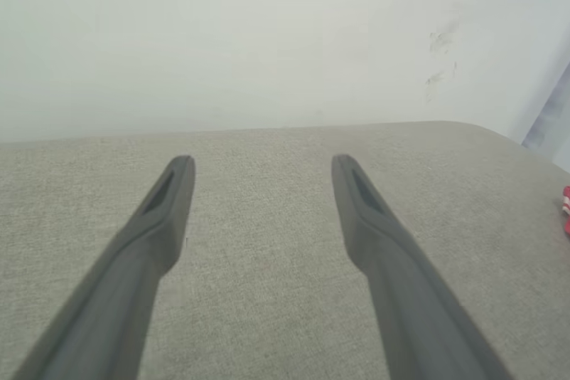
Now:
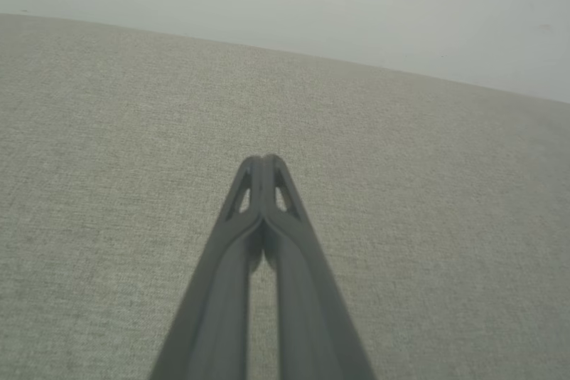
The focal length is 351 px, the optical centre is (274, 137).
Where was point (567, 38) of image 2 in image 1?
[386, 58]
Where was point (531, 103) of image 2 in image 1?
[364, 140]
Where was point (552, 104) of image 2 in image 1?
[384, 135]
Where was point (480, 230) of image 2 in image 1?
out of view
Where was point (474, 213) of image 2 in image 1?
[306, 355]
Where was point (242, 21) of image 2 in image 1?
[27, 102]
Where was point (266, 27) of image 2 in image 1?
[62, 103]
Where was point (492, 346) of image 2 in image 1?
out of view
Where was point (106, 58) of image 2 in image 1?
out of view
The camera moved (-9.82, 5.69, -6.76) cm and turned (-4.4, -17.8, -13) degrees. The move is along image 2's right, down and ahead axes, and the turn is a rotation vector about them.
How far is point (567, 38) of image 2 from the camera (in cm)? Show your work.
In image 1: (386, 58)
Lens distortion: too large to triangulate
Depth ~ 63.4 cm
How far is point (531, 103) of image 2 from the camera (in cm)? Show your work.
In image 1: (364, 140)
Lens distortion: small
Without the rotation = (364, 140) rotated by (4.4, 17.8, 13) degrees = (494, 148)
Parallax in y = 148 - 103 = 45 px
Pixels from centre = 148 - 137 = 11 px
Depth = (focal length * move down - pixels from centre * move ahead) / parallax = (351 * 5.69 - 11 * (-6.76)) / 45 = (1997.19 - (-74.36)) / 45 = 2071.55 / 45 = 46.0 cm
